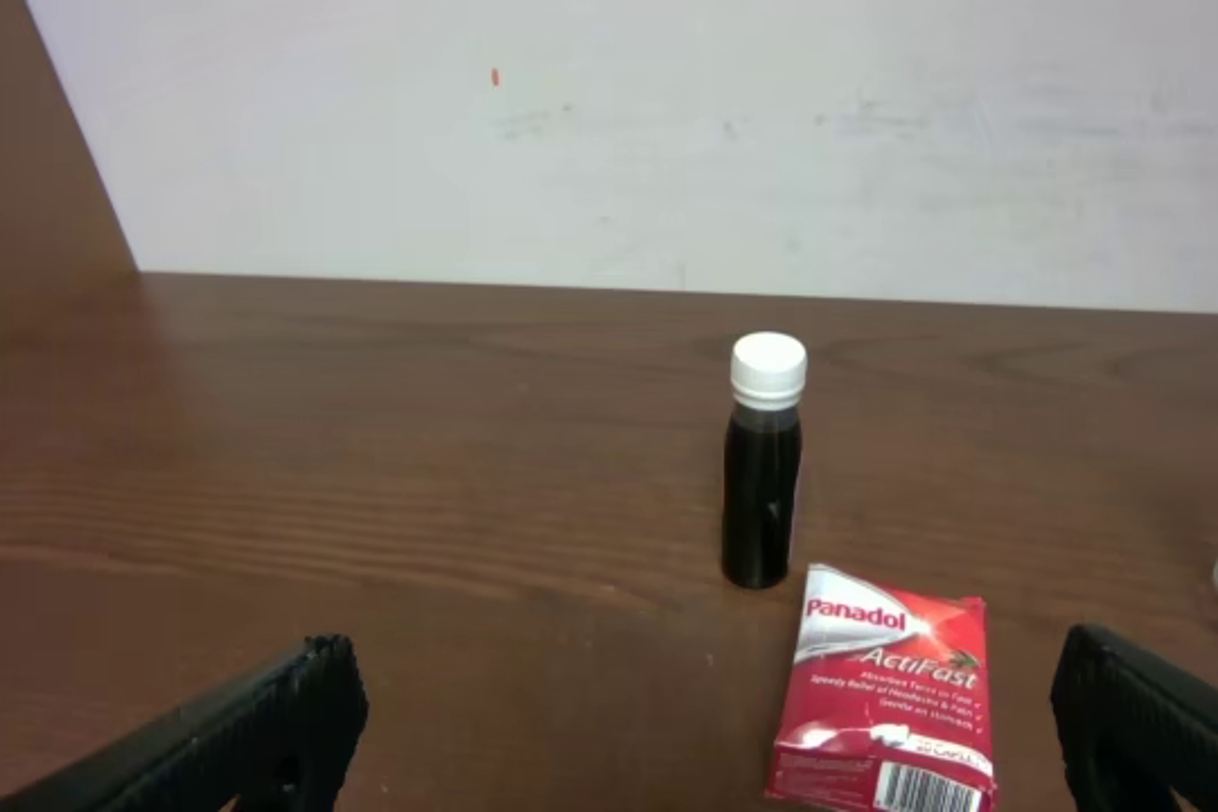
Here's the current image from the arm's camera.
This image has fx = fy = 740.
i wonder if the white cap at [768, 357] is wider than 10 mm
yes

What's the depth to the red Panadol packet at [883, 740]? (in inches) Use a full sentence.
In this image, the depth of the red Panadol packet at [883, 740] is roughly 9.1 in.

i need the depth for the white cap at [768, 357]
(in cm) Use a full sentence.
The white cap at [768, 357] has a depth from the camera of 28.7 cm.

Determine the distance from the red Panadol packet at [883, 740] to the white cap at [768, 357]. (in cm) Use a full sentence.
In the real scene, the red Panadol packet at [883, 740] and the white cap at [768, 357] are separated by 14.1 cm, point to point.

